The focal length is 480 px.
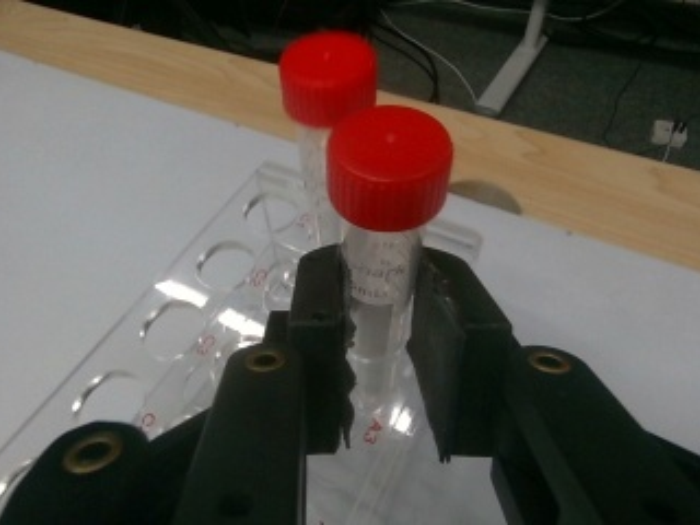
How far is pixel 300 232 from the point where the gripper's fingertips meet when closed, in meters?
0.03

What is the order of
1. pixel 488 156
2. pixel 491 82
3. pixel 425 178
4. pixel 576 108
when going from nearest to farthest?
pixel 425 178, pixel 488 156, pixel 576 108, pixel 491 82

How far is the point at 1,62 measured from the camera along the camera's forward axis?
0.36 m

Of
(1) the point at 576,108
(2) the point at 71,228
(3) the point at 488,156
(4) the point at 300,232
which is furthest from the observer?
(1) the point at 576,108

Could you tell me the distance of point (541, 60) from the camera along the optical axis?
145.3cm

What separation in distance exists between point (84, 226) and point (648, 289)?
0.28 metres

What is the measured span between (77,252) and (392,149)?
22.6 centimetres

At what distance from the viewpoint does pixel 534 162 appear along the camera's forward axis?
29.2 centimetres

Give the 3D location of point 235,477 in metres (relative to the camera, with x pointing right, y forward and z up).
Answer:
(-0.012, 0.050, -0.023)

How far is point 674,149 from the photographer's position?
46.33 inches

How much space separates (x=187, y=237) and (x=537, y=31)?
1.47m

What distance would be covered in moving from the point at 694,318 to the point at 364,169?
0.20 meters

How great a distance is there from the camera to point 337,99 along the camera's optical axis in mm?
96

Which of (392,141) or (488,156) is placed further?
(488,156)

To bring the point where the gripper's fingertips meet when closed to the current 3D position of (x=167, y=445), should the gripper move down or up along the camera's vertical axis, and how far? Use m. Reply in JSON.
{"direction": "down", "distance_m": 0.019}

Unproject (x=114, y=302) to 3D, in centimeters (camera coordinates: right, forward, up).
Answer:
(-11.0, 21.7, -1.9)

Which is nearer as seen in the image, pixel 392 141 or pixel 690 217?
pixel 392 141

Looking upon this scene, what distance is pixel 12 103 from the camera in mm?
325

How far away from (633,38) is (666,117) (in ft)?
1.30

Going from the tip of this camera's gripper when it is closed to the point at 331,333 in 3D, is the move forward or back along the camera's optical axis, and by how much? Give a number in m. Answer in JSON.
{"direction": "back", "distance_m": 0.038}

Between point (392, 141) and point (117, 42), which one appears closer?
point (392, 141)

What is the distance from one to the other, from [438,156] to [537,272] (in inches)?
6.82

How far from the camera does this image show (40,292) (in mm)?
223

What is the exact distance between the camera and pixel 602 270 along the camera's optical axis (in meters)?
0.22

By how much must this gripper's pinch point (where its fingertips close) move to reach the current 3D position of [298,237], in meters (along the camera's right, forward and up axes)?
(-0.019, 0.021, 0.013)

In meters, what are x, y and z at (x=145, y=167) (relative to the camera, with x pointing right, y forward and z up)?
(-0.121, 0.276, 0.056)

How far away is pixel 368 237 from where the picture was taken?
72 mm
